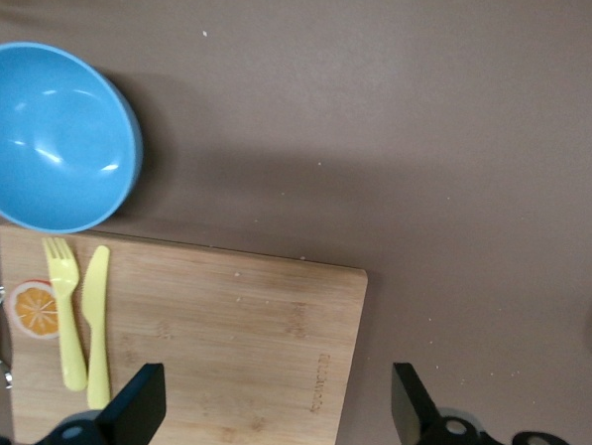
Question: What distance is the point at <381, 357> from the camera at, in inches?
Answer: 14.7

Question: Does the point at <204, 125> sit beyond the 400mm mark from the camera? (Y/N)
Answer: N

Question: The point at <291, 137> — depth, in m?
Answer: 0.322

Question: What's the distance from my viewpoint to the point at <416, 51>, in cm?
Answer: 30.1

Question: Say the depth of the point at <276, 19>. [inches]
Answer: 11.8

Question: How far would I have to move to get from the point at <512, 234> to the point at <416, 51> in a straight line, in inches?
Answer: 7.1

